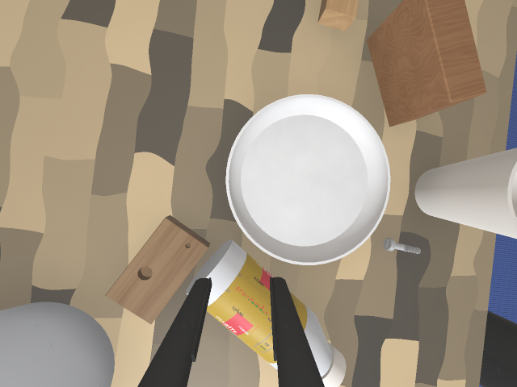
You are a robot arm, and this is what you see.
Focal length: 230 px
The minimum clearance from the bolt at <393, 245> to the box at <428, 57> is 10.3 cm.
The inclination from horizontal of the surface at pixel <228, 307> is 15 degrees.
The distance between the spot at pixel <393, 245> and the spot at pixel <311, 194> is 8.6 cm.
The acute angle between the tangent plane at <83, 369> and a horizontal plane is 77 degrees.
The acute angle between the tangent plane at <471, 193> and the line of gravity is 7 degrees.
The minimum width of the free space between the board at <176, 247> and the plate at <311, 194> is 2.9 cm.
